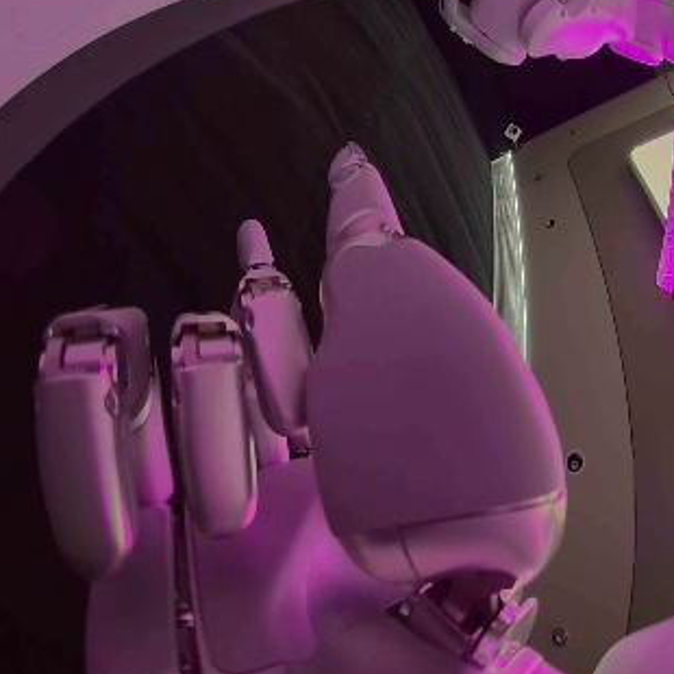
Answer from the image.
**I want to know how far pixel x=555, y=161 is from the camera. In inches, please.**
76.4 in

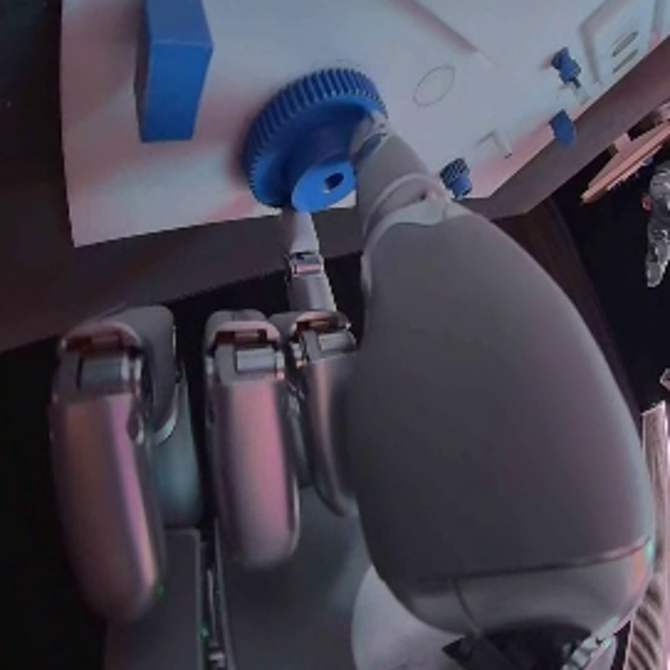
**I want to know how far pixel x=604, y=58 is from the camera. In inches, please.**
5.7 in

